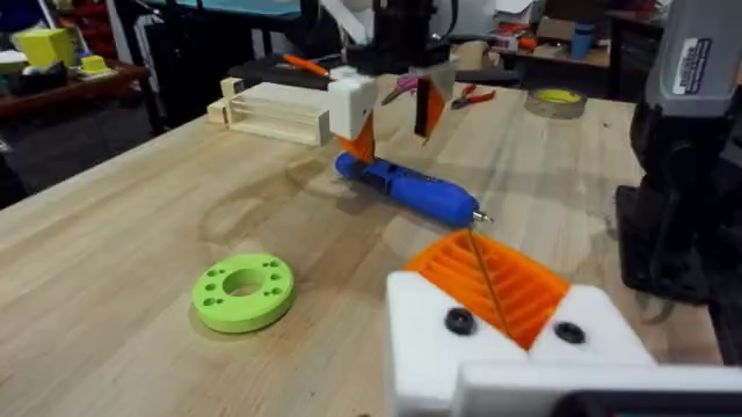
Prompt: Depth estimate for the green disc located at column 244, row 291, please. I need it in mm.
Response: 398

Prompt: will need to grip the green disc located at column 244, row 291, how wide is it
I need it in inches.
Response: 3.4

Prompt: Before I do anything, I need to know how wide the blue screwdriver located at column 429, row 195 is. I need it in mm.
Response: 43

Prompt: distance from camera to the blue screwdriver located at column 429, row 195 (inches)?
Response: 18.8

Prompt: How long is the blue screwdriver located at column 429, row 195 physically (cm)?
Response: 21.2

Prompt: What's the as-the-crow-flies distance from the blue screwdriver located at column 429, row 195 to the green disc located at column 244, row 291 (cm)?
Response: 22.4

